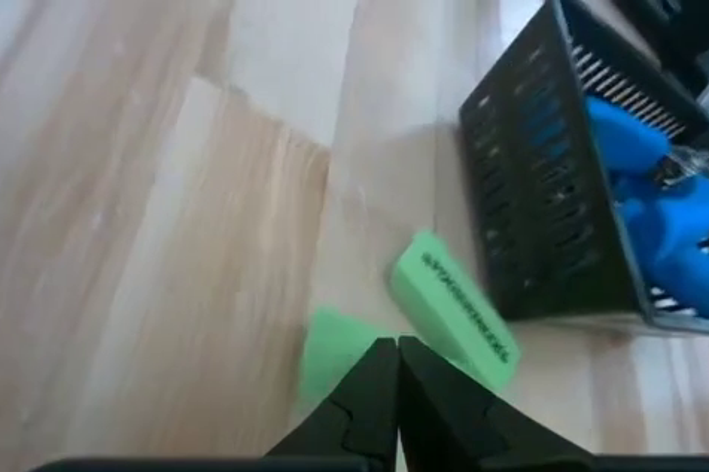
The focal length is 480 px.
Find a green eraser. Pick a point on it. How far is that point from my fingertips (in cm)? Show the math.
Where the fingertips would meet: at (401, 357), depth ~ 11.0 cm
Green eraser: at (460, 326), depth ~ 14.3 cm
Forward = object depth - fingertip depth = 14.3 - 11.0 = 3.3 cm
Right of the fingertips ~ 2.1 cm
Down from the fingertips ~ -0.3 cm
Total distance = sqrt(forward**2 + right**2 + down**2) = sqrt(3.3**2 + 2.1**2 + (-0.3)**2) = 3.9 cm
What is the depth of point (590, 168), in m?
0.13
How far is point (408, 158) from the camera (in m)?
0.17
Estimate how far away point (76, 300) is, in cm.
9.2
